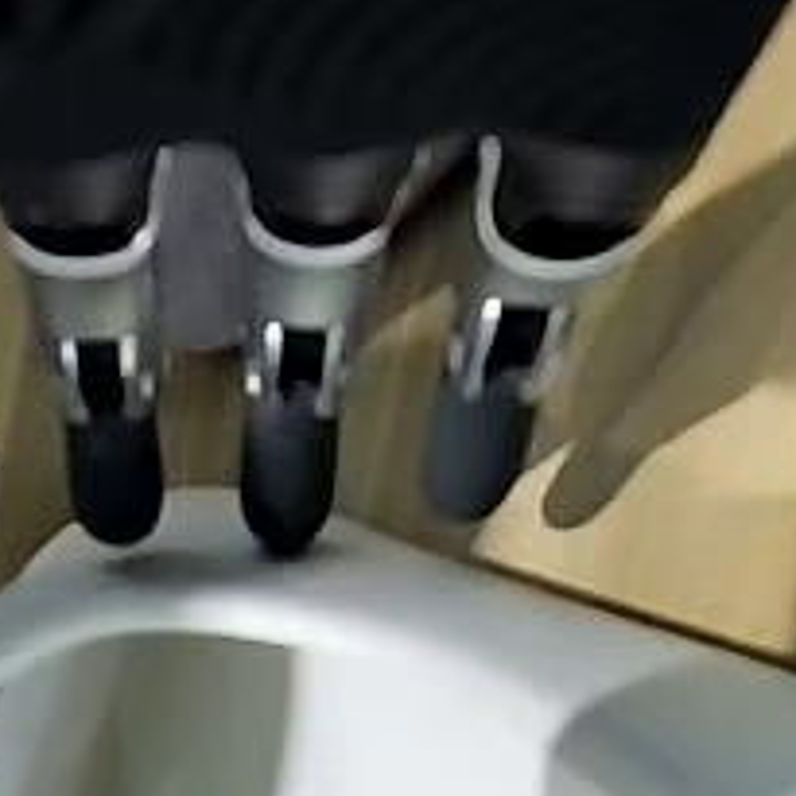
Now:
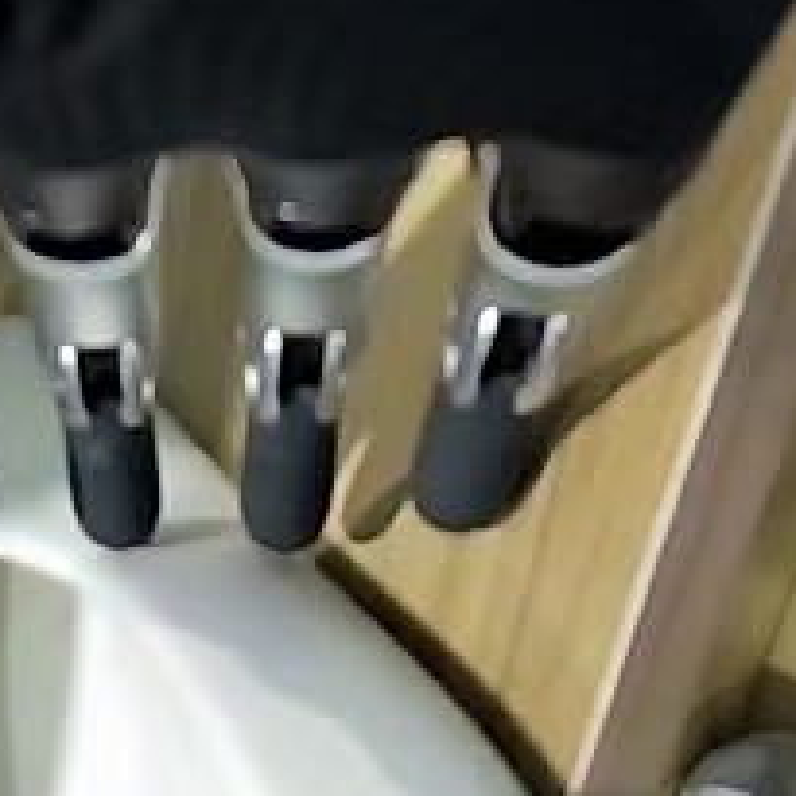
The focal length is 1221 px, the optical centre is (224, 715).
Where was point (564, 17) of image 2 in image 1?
on the gripper
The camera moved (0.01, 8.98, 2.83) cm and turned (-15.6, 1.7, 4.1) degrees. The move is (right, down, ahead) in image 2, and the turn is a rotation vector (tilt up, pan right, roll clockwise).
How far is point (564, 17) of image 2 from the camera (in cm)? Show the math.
Match in image 1: it moves with the camera, so can't triangulate
Estimated depth ≈ 6.5 cm
